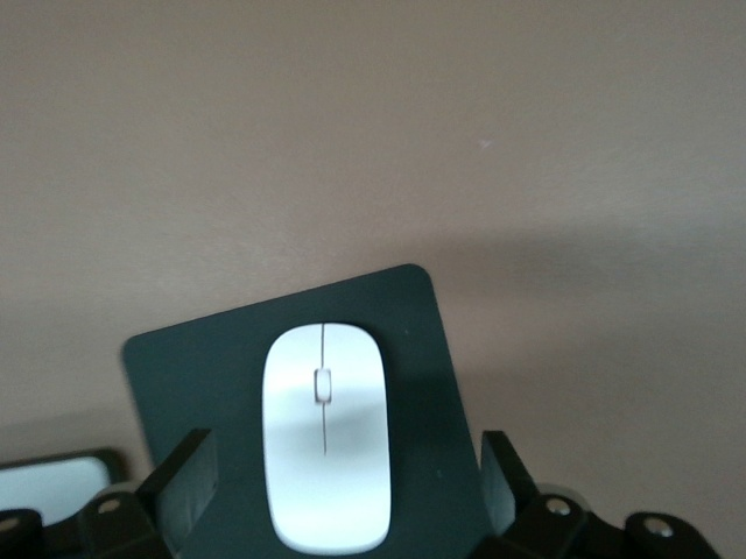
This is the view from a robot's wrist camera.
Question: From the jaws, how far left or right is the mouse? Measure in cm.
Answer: 1.3 cm to the left.

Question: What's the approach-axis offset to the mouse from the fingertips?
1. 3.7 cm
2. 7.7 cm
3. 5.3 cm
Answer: 1. 3.7 cm

